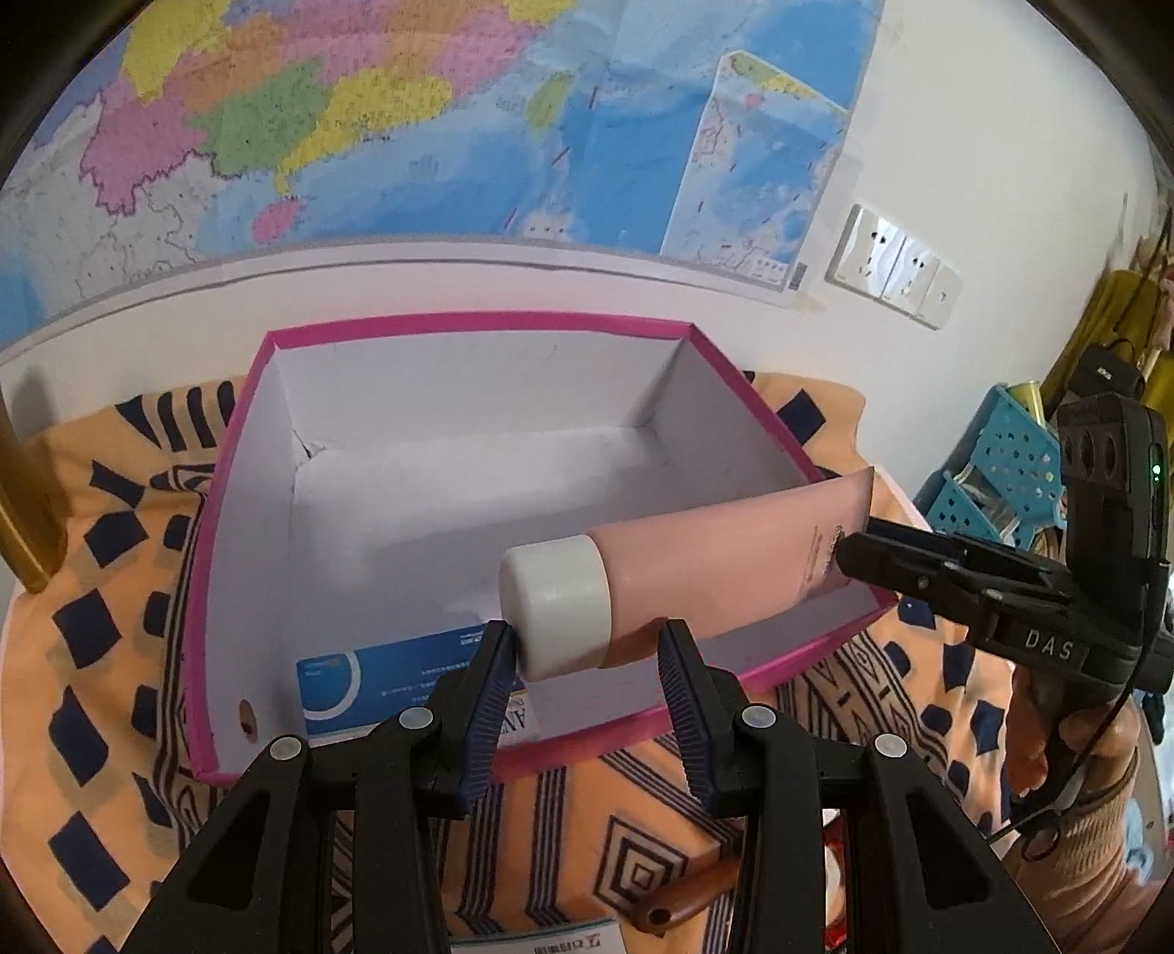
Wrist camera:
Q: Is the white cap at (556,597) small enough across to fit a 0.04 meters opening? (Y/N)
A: Y
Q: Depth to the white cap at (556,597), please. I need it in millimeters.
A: Along the camera's viewing axis, the white cap at (556,597) is 110 millimeters out.
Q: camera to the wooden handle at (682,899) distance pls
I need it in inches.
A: The wooden handle at (682,899) is at a depth of 5.9 inches.
